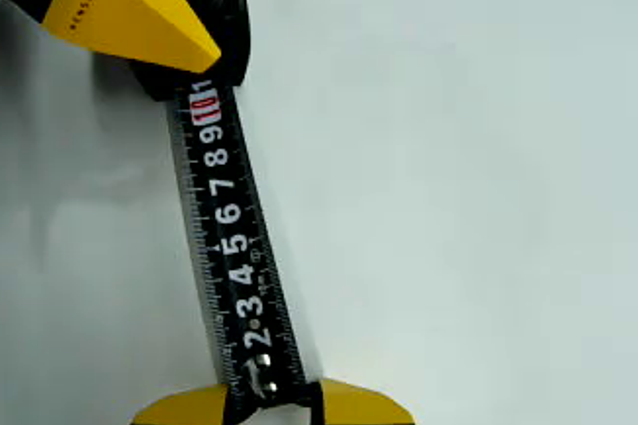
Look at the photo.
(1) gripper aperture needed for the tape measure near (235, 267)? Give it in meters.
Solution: About 0.024 m.
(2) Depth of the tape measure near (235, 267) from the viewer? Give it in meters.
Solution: 0.122 m or so.
